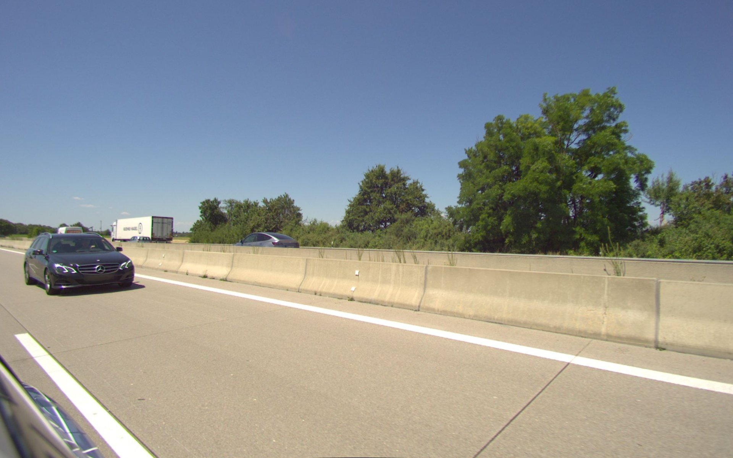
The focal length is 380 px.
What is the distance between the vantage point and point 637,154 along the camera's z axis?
26686 millimetres

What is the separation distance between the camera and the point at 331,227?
49.3 metres

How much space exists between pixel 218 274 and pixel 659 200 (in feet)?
115

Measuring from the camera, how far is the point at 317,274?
9.19m

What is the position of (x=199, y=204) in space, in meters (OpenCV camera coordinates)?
(-29.25, -4.14, 69.04)

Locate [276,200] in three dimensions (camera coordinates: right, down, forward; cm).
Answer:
(-1412, -446, 6411)

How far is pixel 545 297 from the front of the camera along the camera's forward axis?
19.0ft

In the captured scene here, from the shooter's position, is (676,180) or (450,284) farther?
(676,180)

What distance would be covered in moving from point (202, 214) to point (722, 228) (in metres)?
67.6

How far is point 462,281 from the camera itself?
22.1 ft

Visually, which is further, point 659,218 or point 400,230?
point 400,230

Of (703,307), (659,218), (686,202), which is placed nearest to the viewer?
(703,307)

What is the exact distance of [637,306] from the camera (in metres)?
5.00

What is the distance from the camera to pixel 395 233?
39.7m

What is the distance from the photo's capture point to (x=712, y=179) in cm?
2683

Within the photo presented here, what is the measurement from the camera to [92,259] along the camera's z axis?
41.0ft

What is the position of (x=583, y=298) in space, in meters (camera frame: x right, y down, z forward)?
(3.20, 0.99, 5.48)

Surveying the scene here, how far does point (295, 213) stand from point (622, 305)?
171 feet

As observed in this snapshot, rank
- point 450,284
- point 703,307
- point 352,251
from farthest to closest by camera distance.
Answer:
point 352,251, point 450,284, point 703,307

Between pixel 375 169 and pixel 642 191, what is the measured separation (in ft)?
93.4

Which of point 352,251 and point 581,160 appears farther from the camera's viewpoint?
point 581,160

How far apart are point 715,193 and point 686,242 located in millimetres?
5524

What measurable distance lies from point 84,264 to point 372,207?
116 ft
